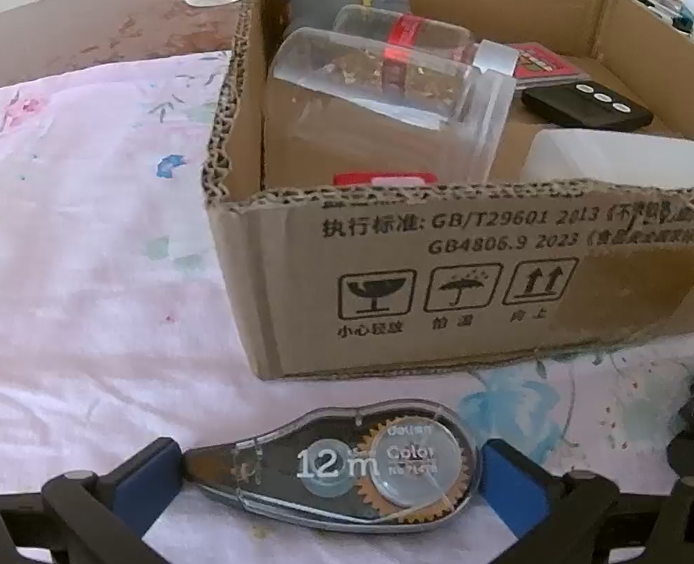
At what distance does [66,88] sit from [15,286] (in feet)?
0.592

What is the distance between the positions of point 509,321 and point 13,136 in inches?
11.70

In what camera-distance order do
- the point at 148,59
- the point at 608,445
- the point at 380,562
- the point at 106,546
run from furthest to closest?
the point at 148,59
the point at 608,445
the point at 380,562
the point at 106,546

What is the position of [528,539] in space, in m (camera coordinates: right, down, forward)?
(0.028, 0.039, 0.069)

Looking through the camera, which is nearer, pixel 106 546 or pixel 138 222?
pixel 106 546

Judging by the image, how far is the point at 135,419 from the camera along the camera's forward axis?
0.510ft

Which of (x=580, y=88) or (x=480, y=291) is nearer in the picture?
(x=480, y=291)

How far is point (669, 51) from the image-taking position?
0.252m

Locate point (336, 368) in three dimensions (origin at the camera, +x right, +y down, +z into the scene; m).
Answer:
(-0.003, 0.027, 0.161)

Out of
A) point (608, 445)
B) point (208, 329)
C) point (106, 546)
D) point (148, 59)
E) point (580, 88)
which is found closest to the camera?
point (106, 546)

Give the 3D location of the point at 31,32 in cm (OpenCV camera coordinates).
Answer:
(-31.3, -25.9, 40.8)

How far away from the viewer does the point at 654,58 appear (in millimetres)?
267

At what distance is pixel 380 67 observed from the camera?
0.181 metres

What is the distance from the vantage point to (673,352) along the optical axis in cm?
17.7

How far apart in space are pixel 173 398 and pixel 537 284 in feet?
0.392

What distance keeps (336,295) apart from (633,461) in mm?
117

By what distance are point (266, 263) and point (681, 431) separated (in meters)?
0.148

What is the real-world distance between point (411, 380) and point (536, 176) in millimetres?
88

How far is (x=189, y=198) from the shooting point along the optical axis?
227mm

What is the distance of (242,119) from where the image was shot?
15.0 cm

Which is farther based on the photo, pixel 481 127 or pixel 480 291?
pixel 481 127

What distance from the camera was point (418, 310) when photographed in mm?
144

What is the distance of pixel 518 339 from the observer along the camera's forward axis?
16.2 cm
